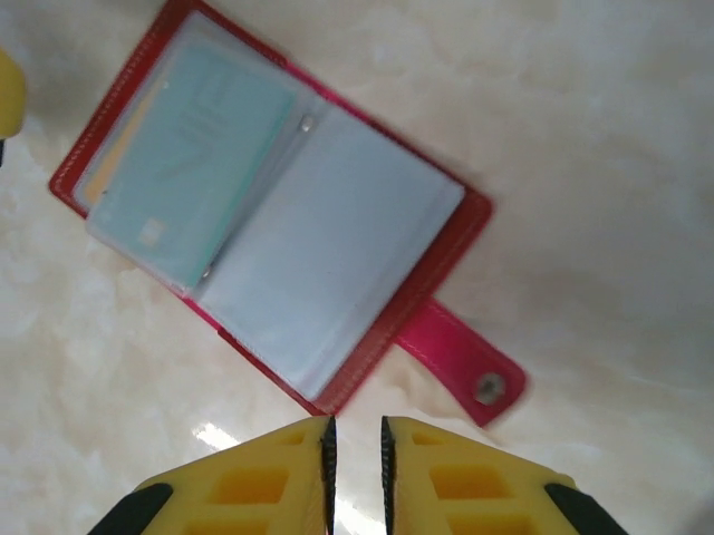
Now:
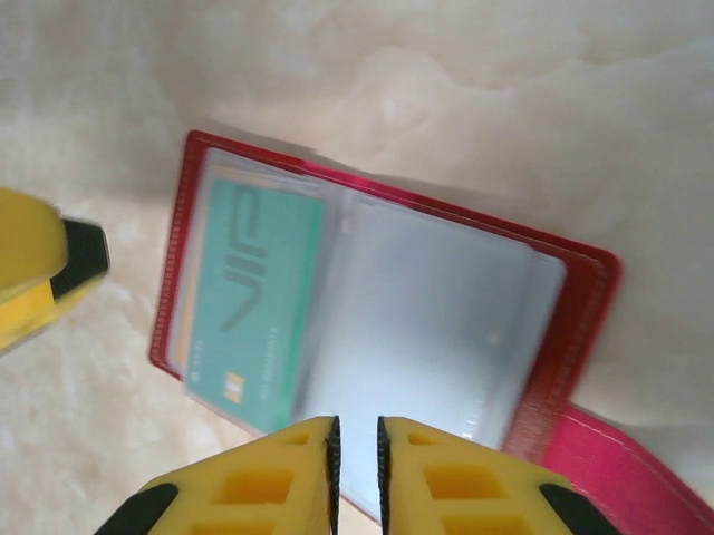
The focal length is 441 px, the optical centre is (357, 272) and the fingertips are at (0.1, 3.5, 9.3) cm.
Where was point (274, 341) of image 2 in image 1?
[210, 199]
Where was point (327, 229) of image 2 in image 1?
[291, 121]
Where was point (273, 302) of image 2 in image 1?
[221, 166]
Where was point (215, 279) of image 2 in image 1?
[163, 128]
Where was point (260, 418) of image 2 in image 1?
[172, 264]
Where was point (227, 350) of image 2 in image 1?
[153, 198]
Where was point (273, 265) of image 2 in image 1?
[231, 135]
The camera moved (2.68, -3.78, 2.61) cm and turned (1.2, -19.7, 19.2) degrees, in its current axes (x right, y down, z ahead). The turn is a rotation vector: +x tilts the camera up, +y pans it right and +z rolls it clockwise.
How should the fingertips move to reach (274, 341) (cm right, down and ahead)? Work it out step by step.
Match in image 1: (210, 199)
Lens distortion: small
With the camera's turn undone = (210, 199) rotated by (-1.2, 19.7, -19.2) degrees = (351, 237)
Shift in y = 237 - 341 = -104 px
Pixels from centre = 237 - 272 = -35 px
Depth = (focal length × move down - pixels from centre × move ahead) / shift = (441 × (-3.78) - (-35) × 2.61) / (-104) = (-1666.98 - (-91.35)) / (-104) = -1575.63 / (-104) = 15.2 cm
Right of the camera = (x - centre x) × depth / focal length = (274 - 357) × 15.2 / 441 = -2.9 cm
Down from the camera = (y - centre y) × depth / focal length = (341 - 272) × 15.2 / 441 = 2.4 cm
From the fingertips = (right, down, depth) - fingertips = (-2.9, 2.4, 15.2) - (0.1, 3.5, 9.3) = (-3.0, -1.1, 5.9) cm
Between the fingers? no
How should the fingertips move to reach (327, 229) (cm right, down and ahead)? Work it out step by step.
Match in image 1: (291, 121)
Lens distortion: small
With the camera's turn undone = (291, 121) rotated by (-1.2, 19.7, -19.2) degrees = (397, 137)
Shift in y = 137 - 229 = -92 px
Pixels from centre = 137 - 272 = -135 px
Depth = (focal length × move down - pixels from centre × move ahead) / shift = (441 × (-3.78) - (-135) × 2.61) / (-92) = (-1666.98 - (-352.35)) / (-92) = -1314.63 / (-92) = 14.3 cm
Right of the camera = (x - centre x) × depth / focal length = (327 - 357) × 14.3 / 441 = -1.0 cm
Down from the camera = (y - centre y) × depth / focal length = (229 - 272) × 14.3 / 441 = -1.4 cm
From the fingertips = (right, down, depth) - fingertips = (-1.0, -1.4, 14.3) - (0.1, 3.5, 9.3) = (-1.1, -4.9, 5.0) cm
Between the fingers? no
